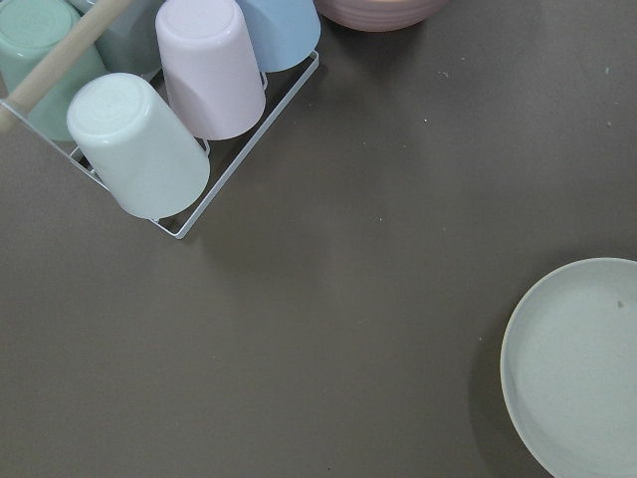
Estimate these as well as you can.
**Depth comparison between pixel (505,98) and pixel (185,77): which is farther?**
Pixel (505,98).

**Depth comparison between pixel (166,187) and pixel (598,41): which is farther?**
Pixel (598,41).

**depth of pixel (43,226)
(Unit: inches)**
17in.

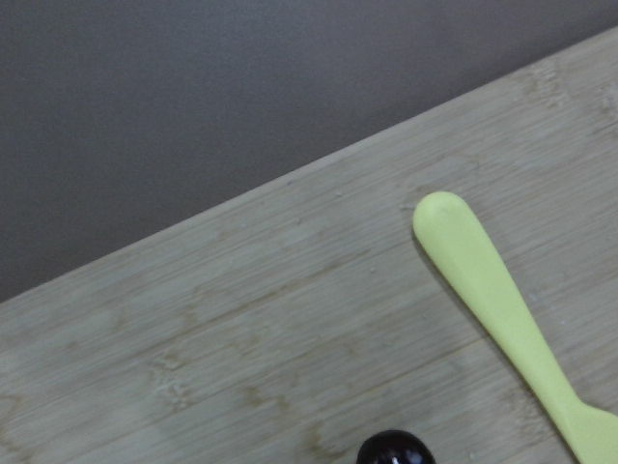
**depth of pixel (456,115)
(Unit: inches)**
7in.

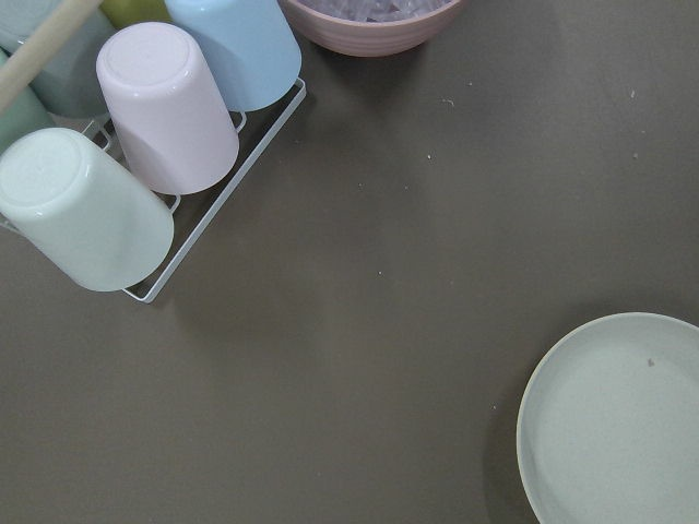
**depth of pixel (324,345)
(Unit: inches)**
16in.

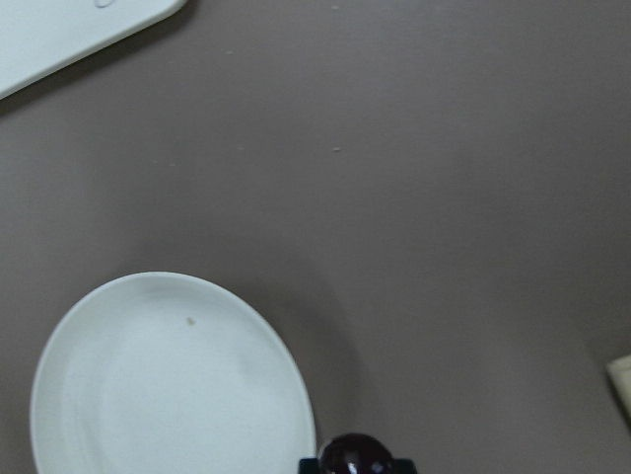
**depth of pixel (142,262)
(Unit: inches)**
13in.

